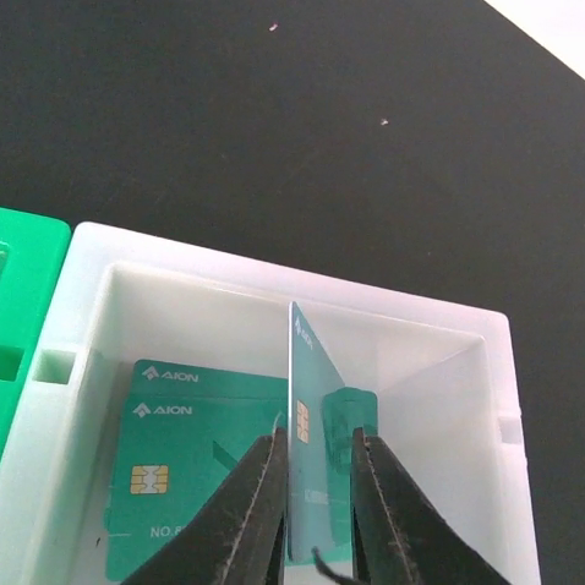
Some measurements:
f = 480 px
[request] If the teal credit card at (191, 419) were knocked straight sideways toward the closer of the photo's left and right edges, which edge would it head for, right or left?
[reply] left
[request] Looking at this photo directly, which side of the picture is the white bin at (137, 296) on, right or left?
[reply] left
